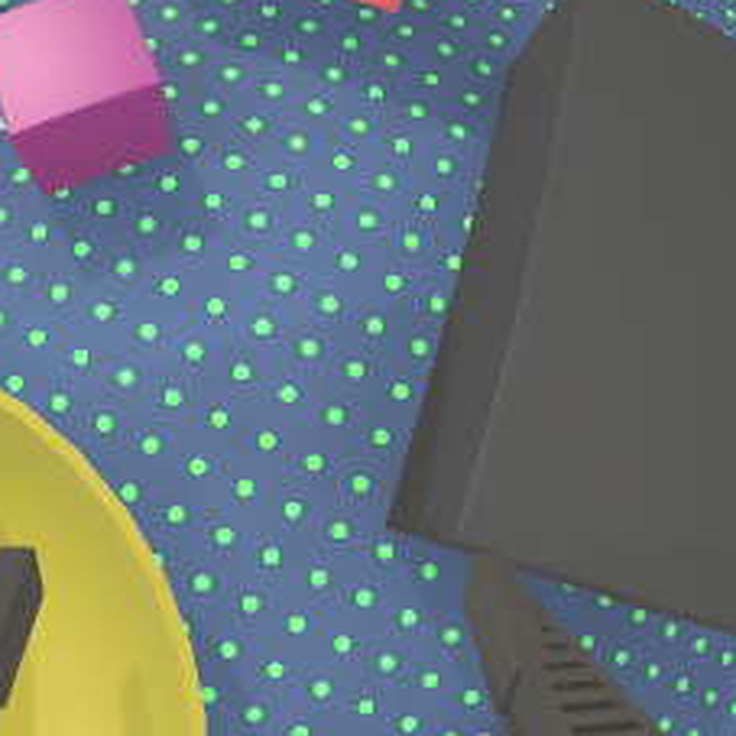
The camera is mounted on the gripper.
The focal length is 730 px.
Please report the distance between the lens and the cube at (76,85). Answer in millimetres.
The camera is 164 millimetres from the cube at (76,85).

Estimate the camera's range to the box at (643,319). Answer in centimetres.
I'd estimate 15.6 centimetres.

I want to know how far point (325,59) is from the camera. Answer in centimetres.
Depth: 22.2 centimetres.

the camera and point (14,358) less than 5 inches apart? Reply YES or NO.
NO

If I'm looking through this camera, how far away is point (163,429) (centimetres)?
It's 19.3 centimetres away.

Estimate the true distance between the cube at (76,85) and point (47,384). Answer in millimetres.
Just about 82 millimetres.

